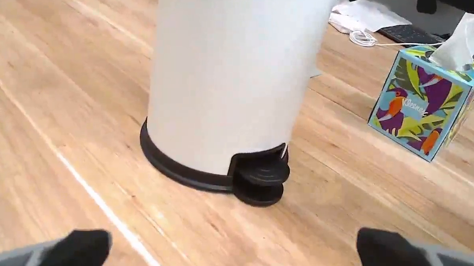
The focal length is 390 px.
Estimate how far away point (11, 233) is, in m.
0.31
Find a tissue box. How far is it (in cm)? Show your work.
Position in the image: (425, 98)
Edge pixels: (404, 146), (442, 68)
Apparent span = sqrt((442 - 404)^2 + (146 - 68)^2) = 87 px
Real span: about 12.7 cm
Depth = focal length * real span / apparent span = 390 * 12.7 / 87 = 56.9 cm
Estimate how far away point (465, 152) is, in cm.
60.6
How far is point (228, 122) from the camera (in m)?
0.37
